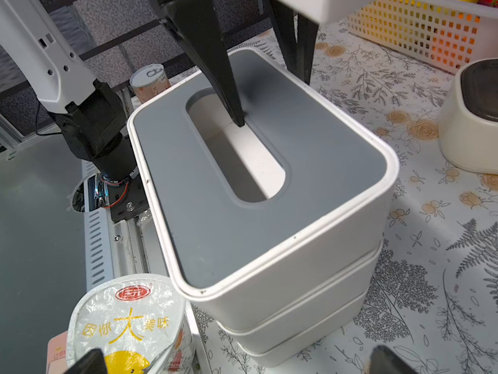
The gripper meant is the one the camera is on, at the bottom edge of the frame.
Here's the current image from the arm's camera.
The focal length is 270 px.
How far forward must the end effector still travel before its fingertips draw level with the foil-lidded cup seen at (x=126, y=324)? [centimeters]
8.7 cm.
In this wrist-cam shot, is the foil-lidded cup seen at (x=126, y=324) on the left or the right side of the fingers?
Left.
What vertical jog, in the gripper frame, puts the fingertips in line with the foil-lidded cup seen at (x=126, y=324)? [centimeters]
Down: 8.2 cm.
